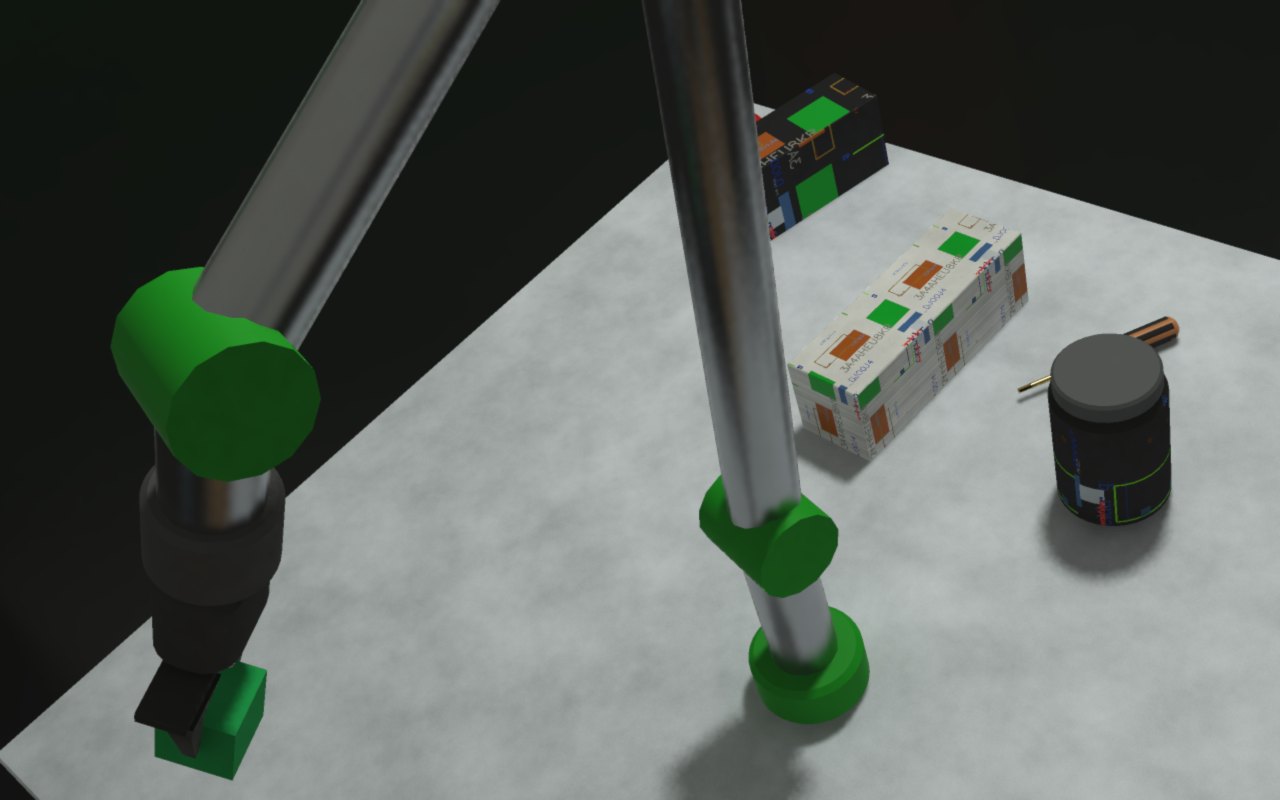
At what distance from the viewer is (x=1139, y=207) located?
7.053 ft

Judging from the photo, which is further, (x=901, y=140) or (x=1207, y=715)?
(x=901, y=140)

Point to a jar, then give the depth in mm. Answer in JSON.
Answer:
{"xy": [1110, 429], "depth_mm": 969}

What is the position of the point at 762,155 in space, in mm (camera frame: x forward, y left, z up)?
(1301, -102, 204)

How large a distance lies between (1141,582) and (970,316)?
248 millimetres

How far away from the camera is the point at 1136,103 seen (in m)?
2.310

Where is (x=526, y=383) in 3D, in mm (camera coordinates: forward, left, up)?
(1288, 94, 14)

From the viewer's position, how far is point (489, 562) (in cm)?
115.8

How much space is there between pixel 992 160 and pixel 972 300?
122.0 cm

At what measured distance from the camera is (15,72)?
10.967 ft

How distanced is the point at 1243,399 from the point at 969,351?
0.645 feet

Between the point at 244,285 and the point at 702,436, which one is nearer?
the point at 244,285

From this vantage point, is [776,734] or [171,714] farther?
[776,734]

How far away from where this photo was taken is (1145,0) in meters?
2.486

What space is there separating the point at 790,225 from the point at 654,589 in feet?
1.283

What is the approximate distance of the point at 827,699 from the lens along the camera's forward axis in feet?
3.178

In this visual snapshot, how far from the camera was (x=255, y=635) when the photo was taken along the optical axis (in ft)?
3.826

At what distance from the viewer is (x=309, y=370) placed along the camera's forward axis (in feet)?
1.819
